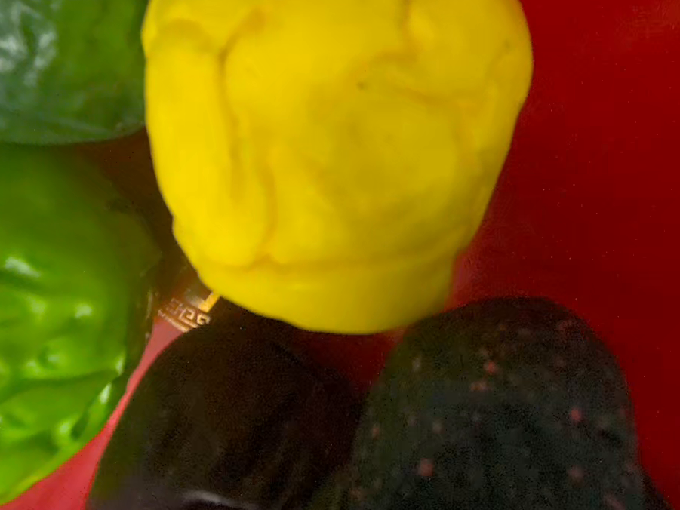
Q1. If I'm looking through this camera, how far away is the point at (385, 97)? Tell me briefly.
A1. Approximately 6.4 cm.

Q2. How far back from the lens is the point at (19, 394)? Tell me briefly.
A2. About 11.3 cm.

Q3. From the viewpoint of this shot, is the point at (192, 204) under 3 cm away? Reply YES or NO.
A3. NO

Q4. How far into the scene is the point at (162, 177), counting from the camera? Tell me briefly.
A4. Roughly 8.2 cm from the viewpoint.

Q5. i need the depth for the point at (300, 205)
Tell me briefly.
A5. About 7.0 cm from the camera.

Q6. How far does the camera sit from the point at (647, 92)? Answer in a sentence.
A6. Its depth is about 7.6 cm.

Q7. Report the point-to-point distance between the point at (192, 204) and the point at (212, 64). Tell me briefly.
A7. 1.9 cm or so.

